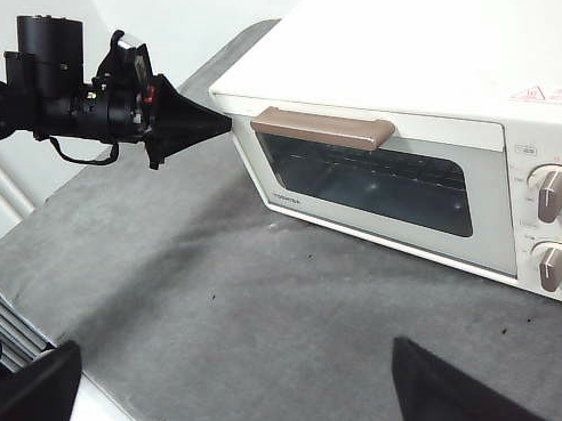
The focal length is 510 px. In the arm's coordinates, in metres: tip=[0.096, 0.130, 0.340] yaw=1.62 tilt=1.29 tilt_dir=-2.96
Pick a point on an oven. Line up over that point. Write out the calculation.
Oven: at (408, 131)
Where the gripper would land: below the image
Offset right in the image ≈ 0.083 m
Offset up in the image ≈ 0.272 m
Image right, in the arm's axes = (cos(yaw), sin(yaw)) = (cos(1.62), sin(1.62)) = (-0.049, 0.999)
Image up, in the arm's axes = (-sin(yaw), cos(yaw)) = (-0.999, -0.049)
Move = offset right × image right + offset up × image up = 0.083 × (-0.049, 0.999) + 0.272 × (-0.999, -0.049) = (-0.276, 0.070) m
New position = tip + move = (0.096, 0.130) + (-0.276, 0.070) = (-0.180, 0.200) m
Distance to move = √((-0.276)² + 0.070²) = 0.285 m
Lined up to begin with (within 0.02 m)? 0.285 ≥ 0.02, so no
